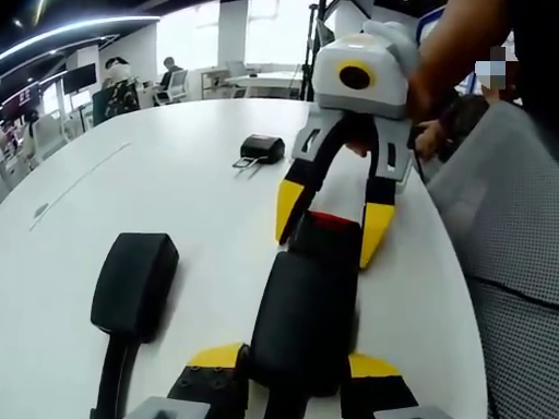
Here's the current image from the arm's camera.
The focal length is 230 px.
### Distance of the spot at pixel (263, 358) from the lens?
9.0cm

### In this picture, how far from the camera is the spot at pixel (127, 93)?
193.7cm

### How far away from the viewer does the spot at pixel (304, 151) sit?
19.7cm

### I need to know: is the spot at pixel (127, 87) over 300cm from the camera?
No

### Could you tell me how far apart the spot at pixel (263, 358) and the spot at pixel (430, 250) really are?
17.3cm

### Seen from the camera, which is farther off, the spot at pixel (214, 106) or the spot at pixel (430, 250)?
The spot at pixel (214, 106)

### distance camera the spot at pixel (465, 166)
21.8cm

